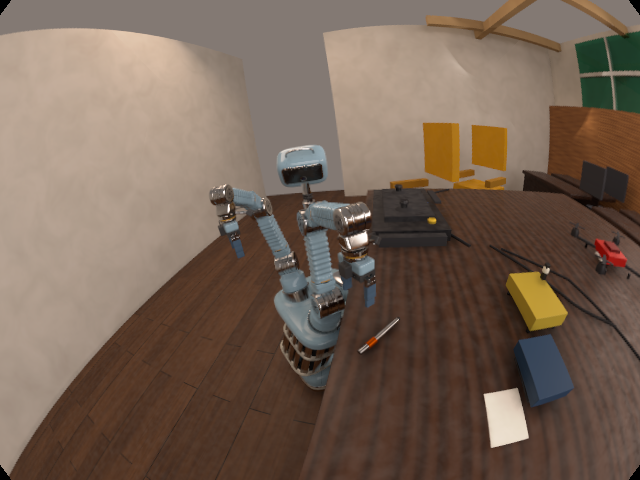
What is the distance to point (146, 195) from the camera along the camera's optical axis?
2.20 metres

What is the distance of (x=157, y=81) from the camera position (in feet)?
6.66

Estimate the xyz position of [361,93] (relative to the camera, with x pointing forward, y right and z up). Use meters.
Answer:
(3.544, 0.728, 2.570)

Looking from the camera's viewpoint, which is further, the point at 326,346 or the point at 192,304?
the point at 192,304

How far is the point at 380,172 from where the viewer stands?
13.611 ft

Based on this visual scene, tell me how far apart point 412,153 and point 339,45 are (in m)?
2.40

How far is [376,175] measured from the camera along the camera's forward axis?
165.11 inches

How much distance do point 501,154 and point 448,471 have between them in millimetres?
3148

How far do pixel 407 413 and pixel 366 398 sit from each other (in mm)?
102

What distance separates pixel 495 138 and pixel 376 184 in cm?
239.4

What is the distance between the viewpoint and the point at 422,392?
1.404 ft

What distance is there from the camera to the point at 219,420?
1014 mm

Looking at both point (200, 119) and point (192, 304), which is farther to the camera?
point (200, 119)

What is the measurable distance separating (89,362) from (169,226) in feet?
6.28

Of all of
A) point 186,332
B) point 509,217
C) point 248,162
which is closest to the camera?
point 509,217

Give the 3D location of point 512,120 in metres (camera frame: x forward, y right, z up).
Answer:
(2.954, 3.592, 2.230)

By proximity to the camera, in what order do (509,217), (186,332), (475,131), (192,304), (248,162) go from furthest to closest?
1. (248,162)
2. (475,131)
3. (192,304)
4. (186,332)
5. (509,217)

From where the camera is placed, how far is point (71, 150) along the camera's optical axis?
118.6cm

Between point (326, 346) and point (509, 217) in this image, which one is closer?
point (326, 346)

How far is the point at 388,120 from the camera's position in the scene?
144.33 inches

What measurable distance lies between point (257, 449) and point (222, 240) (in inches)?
118.46

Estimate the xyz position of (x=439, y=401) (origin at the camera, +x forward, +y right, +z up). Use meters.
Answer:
(0.394, 0.268, -0.363)

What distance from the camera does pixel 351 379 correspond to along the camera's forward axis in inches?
19.71
